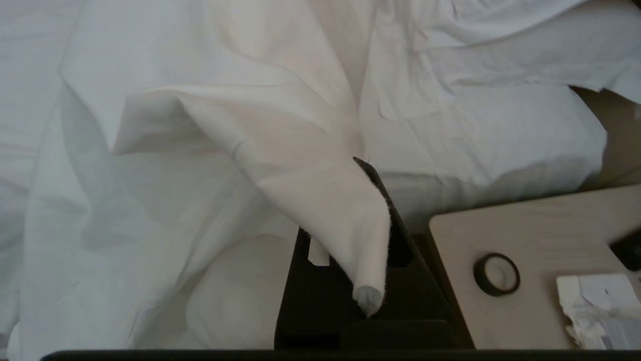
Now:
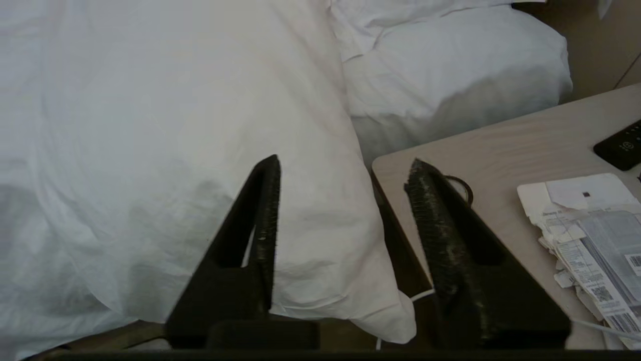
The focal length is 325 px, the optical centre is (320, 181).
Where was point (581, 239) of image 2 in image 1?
[601, 337]
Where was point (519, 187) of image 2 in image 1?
[557, 278]
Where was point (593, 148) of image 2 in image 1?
[610, 245]
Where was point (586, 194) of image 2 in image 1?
[605, 292]
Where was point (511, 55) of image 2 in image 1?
[566, 143]
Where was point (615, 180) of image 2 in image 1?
[627, 282]
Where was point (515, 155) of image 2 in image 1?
[549, 238]
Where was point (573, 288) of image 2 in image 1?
out of view
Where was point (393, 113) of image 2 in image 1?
[457, 177]
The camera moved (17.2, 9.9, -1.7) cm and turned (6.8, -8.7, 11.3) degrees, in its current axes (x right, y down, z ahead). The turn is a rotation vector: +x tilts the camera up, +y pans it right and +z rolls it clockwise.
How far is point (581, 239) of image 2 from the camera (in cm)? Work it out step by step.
Match in image 1: (601, 337)
Lens distortion: small
With the camera's turn undone = (601, 337) rotated by (-6.8, 8.7, -11.3) degrees = (763, 341)
Shift in x = 763 - 581 = 182 px
Pixels from centre = 763 - 320 = 443 px
Depth = (focal length * move right - pixels from centre * move ahead) / shift = (325 * 17.2 - 443 * (-1.7)) / 182 = (5590 - (-753.1)) / 182 = 6343.1 / 182 = 34.9 cm
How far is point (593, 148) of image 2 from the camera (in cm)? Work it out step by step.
Match in image 1: (610, 245)
Lens distortion: small
With the camera's turn undone = (610, 245) rotated by (-6.8, 8.7, -11.3) degrees = (735, 225)
Shift in x = 735 - 593 = 142 px
Pixels from centre = 735 - 320 = 415 px
Depth = (focal length * move right - pixels from centre * move ahead) / shift = (325 * 17.2 - 415 * (-1.7)) / 142 = (5590 - (-705.5)) / 142 = 6295.5 / 142 = 44.3 cm
